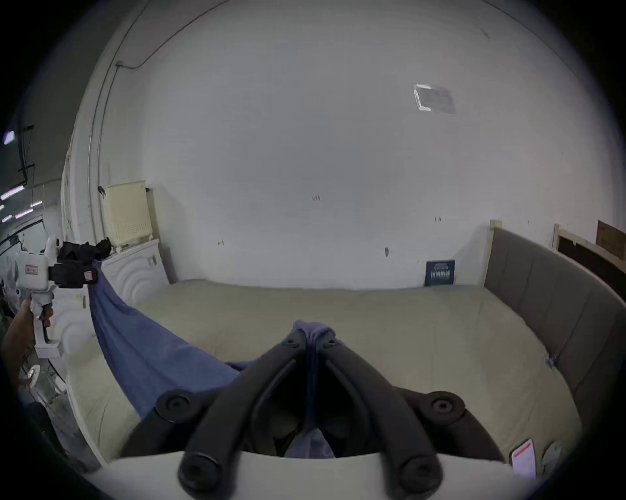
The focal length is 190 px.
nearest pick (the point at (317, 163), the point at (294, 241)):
point at (317, 163)
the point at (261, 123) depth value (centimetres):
81
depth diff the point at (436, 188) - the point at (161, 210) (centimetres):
-40
